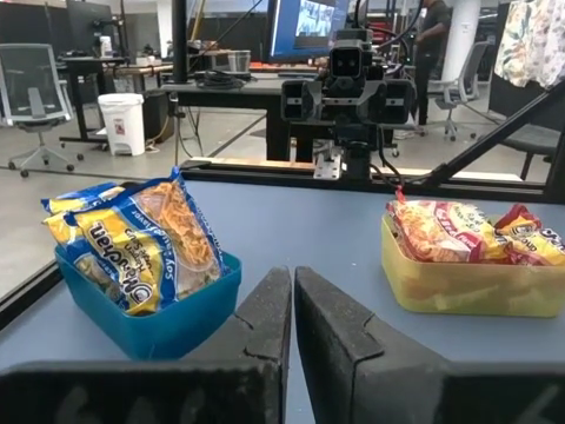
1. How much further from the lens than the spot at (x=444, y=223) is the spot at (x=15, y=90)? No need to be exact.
111 inches.
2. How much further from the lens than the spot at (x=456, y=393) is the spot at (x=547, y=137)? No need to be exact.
77 inches.
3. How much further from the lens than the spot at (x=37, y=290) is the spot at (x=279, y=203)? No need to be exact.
11 inches.
